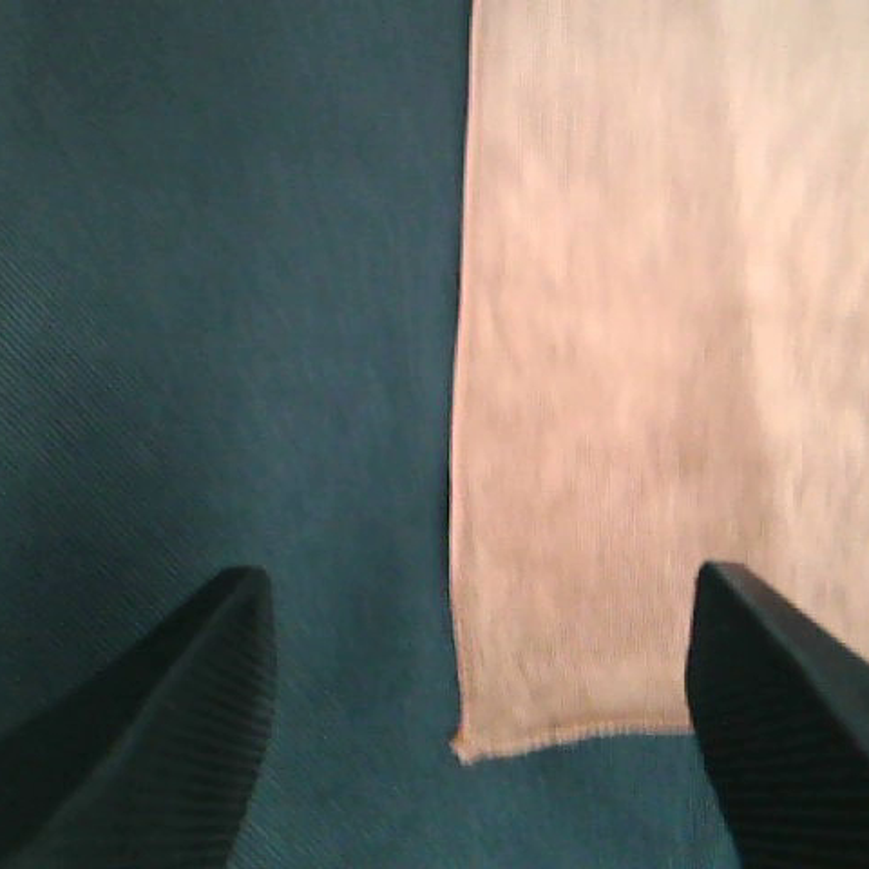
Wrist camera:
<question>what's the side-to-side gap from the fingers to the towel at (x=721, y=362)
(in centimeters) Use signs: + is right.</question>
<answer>10.8</answer>
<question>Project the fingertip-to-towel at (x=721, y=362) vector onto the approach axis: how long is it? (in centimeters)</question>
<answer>26.4</answer>
